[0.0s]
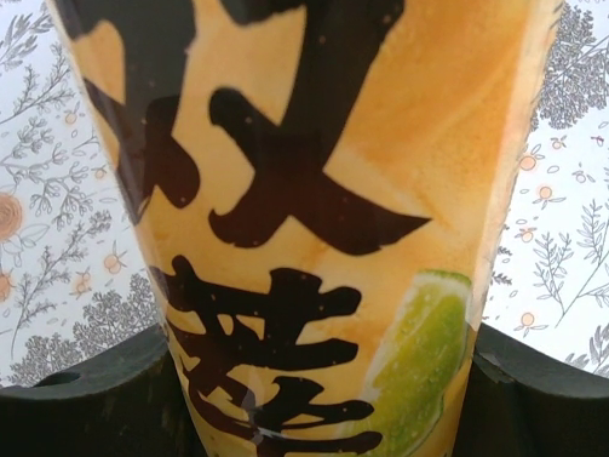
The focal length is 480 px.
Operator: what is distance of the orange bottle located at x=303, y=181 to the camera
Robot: 55 millimeters
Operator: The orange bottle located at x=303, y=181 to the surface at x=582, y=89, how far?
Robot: 356 millimeters
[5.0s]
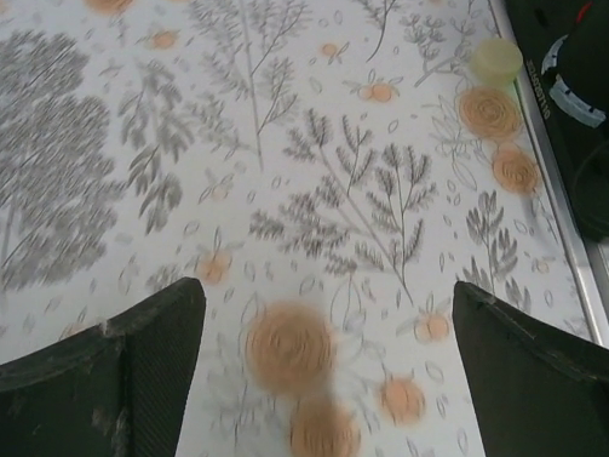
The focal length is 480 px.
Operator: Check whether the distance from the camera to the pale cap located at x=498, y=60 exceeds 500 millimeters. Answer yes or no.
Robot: no
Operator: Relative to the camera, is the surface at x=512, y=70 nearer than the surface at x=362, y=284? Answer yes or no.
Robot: no
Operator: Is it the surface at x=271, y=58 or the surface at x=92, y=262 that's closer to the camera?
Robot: the surface at x=92, y=262
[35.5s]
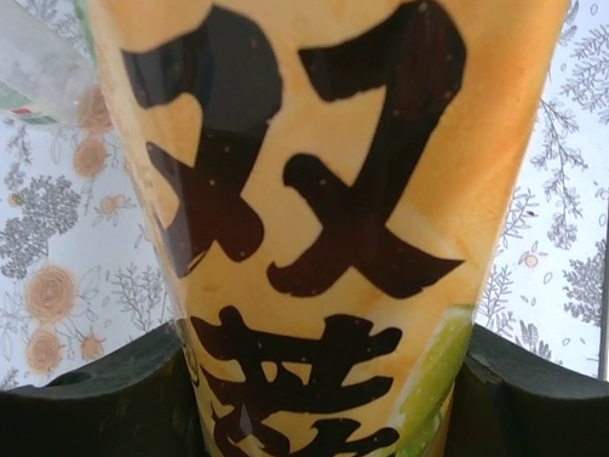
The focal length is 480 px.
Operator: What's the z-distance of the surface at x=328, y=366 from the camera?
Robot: 70 millimeters
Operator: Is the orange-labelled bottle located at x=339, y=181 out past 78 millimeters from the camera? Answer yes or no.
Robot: no
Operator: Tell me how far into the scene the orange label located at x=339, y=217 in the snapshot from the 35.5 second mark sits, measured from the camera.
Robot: 58 millimeters
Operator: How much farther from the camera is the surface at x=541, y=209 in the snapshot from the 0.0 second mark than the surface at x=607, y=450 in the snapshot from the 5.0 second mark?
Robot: 258 millimeters
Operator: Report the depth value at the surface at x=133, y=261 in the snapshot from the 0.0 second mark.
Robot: 363 millimeters
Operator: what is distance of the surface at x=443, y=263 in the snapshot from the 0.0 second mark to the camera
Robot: 63 millimeters
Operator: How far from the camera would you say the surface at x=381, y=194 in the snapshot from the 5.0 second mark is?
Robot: 251 millimeters
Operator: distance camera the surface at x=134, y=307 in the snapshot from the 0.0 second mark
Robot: 358 millimeters
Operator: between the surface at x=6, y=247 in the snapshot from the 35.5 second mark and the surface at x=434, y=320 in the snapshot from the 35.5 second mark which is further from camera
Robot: the surface at x=6, y=247 in the snapshot from the 35.5 second mark
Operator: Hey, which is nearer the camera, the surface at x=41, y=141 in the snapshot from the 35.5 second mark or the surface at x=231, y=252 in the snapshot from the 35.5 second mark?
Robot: the surface at x=231, y=252 in the snapshot from the 35.5 second mark
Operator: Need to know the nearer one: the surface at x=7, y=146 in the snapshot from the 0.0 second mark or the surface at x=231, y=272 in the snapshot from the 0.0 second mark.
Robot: the surface at x=231, y=272 in the snapshot from the 0.0 second mark
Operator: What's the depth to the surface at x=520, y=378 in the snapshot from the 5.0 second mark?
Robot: 96 millimeters
